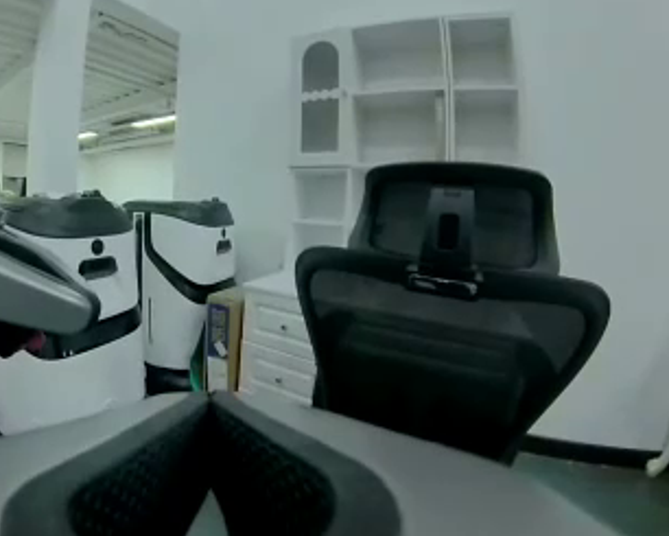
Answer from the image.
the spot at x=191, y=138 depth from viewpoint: 1922 mm
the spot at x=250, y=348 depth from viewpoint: 1354 mm
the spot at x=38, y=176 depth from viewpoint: 1196 mm
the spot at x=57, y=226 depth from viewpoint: 751 mm
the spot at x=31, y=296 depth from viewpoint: 126 mm
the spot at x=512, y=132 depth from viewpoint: 1296 mm
